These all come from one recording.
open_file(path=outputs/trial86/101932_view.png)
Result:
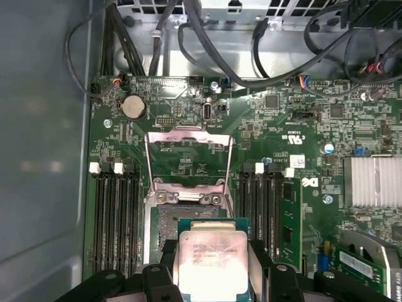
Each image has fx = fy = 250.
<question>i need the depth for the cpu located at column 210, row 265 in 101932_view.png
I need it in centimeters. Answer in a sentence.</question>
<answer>From where the picture was taken, the cpu located at column 210, row 265 in 101932_view.png is about 15.5 cm away.</answer>
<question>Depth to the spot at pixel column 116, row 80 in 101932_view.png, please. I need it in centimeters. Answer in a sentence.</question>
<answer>As far as I can tell, the spot at pixel column 116, row 80 in 101932_view.png is 20.3 cm from the camera.</answer>
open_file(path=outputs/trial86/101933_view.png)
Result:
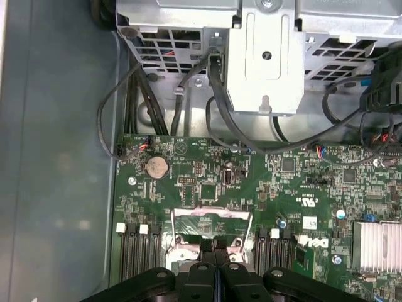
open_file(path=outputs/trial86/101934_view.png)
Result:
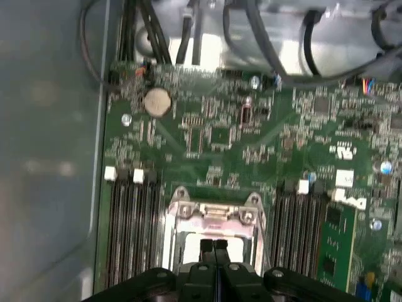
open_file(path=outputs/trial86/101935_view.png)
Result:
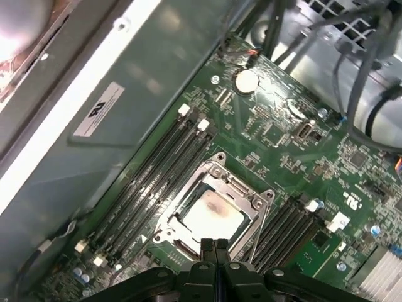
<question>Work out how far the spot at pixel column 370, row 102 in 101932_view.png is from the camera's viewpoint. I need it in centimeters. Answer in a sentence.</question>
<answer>The depth of the spot at pixel column 370, row 102 in 101932_view.png is 22.1 cm.</answer>
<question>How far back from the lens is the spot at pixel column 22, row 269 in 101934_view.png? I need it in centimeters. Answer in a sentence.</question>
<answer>Looking through the camera, the spot at pixel column 22, row 269 in 101934_view.png is about 11.7 cm away.</answer>
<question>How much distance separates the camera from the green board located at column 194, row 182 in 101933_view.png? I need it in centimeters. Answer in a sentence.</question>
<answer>Seen from the camera, the green board located at column 194, row 182 in 101933_view.png lies at a depth of 23.4 cm.</answer>
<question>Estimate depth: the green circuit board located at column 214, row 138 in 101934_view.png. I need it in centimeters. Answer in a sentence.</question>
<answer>The range from the camera to the green circuit board located at column 214, row 138 in 101934_view.png is 18.9 cm.</answer>
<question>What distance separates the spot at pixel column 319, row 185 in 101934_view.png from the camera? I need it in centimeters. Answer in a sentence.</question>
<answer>Relative to the camera, the spot at pixel column 319, row 185 in 101934_view.png sits at a depth of 17.0 cm.</answer>
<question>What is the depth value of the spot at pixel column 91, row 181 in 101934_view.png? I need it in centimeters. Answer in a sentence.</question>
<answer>The z-distance from the camera to the spot at pixel column 91, row 181 in 101934_view.png is 18.2 cm.</answer>
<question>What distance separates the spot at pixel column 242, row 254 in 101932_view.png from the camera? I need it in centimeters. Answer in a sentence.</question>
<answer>Relative to the camera, the spot at pixel column 242, row 254 in 101932_view.png sits at a depth of 15.4 cm.</answer>
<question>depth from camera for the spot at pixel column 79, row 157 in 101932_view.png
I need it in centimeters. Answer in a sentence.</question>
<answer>The spot at pixel column 79, row 157 in 101932_view.png is at a depth of 21.0 cm.</answer>
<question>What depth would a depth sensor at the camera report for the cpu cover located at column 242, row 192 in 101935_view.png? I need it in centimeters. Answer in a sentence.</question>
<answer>The cpu cover located at column 242, row 192 in 101935_view.png lies at roughly 22.0 cm from the camera.</answer>
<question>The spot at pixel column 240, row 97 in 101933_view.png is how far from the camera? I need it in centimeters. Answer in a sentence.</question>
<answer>The spot at pixel column 240, row 97 in 101933_view.png sits 15.5 cm from the camera.</answer>
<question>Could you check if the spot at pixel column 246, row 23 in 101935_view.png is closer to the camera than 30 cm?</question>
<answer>yes</answer>
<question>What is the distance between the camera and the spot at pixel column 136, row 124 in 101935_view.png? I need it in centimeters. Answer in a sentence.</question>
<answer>The spot at pixel column 136, row 124 in 101935_view.png is at a depth of 18.0 cm.</answer>
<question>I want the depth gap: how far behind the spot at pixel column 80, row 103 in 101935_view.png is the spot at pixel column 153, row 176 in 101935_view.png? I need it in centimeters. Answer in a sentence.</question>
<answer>The spot at pixel column 153, row 176 in 101935_view.png is farther from the camera than the spot at pixel column 80, row 103 in 101935_view.png by 14.7 cm.</answer>
